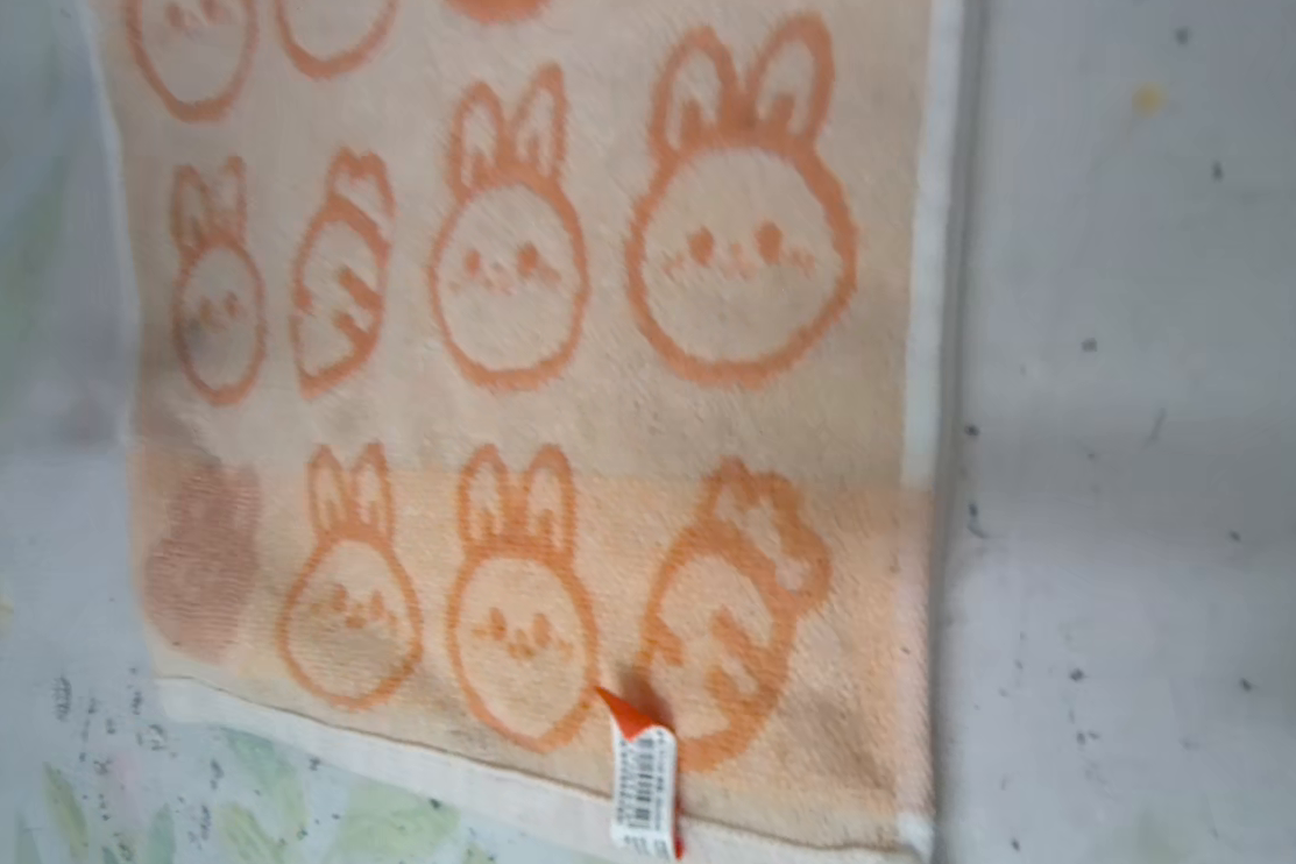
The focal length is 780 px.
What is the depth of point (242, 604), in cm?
24.8
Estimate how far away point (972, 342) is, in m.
0.14
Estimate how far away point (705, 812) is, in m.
0.17
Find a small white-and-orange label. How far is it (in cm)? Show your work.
Location: (650, 792)
Endpoints: (635, 707), (652, 855)
Size in the image = √((652 - 635)² + (855 - 707)²) = 149 px
Actual size ≈ 3.3 cm
Distance from the camera = focal length · actual size / size in the image = 780 · 3.3 / 149 = 17.3 cm
